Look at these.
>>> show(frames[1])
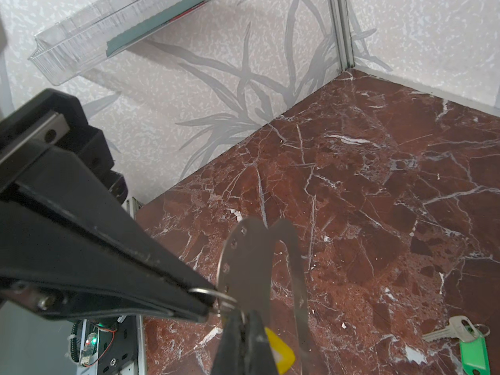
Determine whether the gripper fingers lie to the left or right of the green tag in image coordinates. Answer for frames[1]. Left.
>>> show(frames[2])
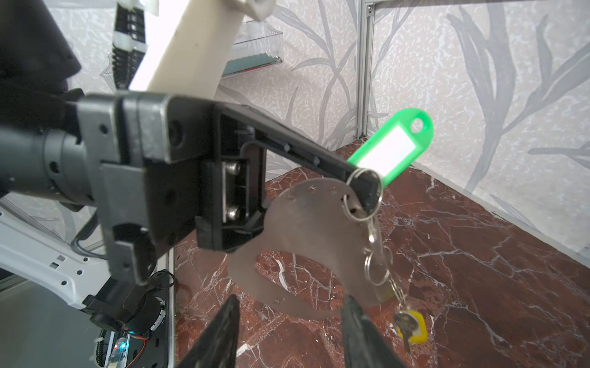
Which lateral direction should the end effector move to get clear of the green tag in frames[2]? Left.
